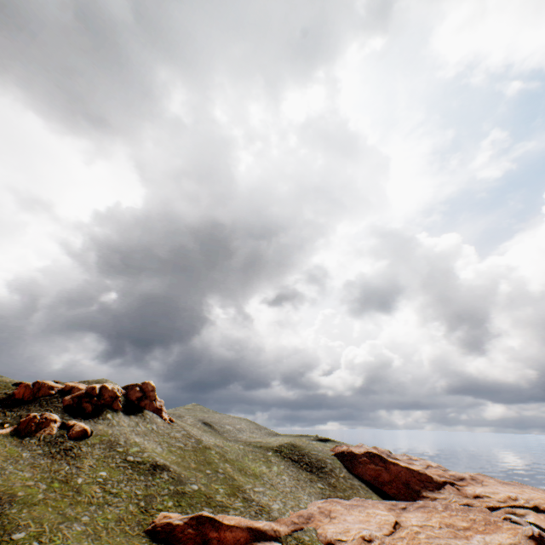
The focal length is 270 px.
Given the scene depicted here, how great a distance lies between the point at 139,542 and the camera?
32875mm

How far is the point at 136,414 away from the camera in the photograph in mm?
63844

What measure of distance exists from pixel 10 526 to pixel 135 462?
63.8 feet

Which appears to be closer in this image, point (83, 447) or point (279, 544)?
point (279, 544)

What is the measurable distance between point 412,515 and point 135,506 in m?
46.5

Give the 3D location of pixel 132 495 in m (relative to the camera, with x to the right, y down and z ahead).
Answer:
(-20.72, 32.94, 40.31)

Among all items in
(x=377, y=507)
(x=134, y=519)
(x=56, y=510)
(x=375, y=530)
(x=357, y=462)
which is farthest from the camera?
(x=357, y=462)

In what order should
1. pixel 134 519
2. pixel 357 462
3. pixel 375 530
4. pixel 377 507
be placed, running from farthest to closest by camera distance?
pixel 357 462 > pixel 377 507 > pixel 375 530 > pixel 134 519

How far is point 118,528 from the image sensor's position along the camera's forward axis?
34000 millimetres

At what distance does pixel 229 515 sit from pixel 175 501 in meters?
8.51

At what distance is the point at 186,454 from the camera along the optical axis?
56156 millimetres

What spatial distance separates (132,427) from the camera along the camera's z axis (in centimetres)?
5922

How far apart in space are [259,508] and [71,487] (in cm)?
2796

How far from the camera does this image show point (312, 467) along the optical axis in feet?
206

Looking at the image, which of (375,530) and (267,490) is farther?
(267,490)

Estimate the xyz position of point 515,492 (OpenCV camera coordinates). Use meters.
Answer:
(56.71, 51.35, 63.56)

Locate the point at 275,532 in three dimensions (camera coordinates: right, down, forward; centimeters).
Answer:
(42, 3673, 3847)

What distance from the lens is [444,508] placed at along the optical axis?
49.6 meters

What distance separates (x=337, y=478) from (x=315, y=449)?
13.0m

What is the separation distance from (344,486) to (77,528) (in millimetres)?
49317

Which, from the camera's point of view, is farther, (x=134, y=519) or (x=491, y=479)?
(x=491, y=479)

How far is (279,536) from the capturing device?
38375mm

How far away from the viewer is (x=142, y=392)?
69.7 metres
